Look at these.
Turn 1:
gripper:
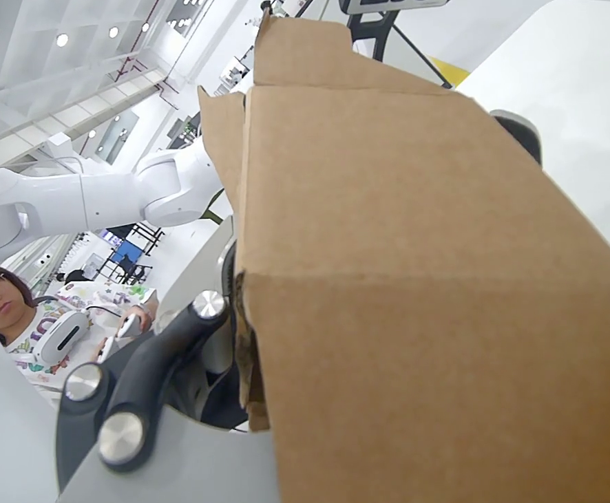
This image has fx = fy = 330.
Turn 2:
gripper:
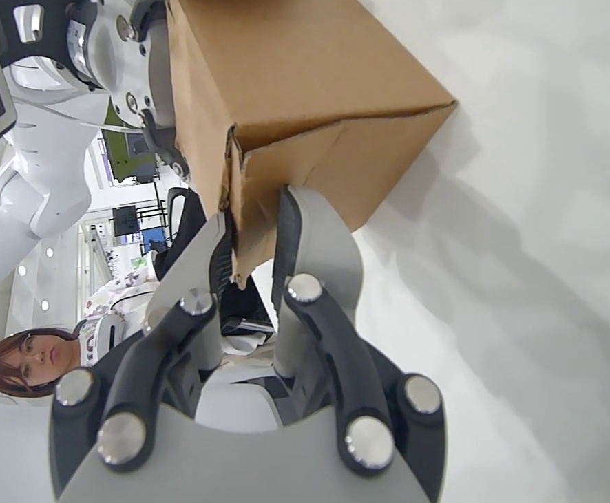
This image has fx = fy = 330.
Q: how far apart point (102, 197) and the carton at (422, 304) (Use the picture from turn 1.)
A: 50.0 cm
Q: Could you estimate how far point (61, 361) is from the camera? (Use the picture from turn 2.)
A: 86.2 cm
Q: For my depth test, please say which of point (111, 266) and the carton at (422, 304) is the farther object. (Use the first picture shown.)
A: point (111, 266)
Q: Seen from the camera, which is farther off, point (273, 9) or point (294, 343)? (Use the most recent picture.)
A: point (273, 9)
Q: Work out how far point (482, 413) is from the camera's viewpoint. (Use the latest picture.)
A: 14.4 cm
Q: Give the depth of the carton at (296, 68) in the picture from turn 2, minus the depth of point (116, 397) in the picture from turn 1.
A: 3.3 cm
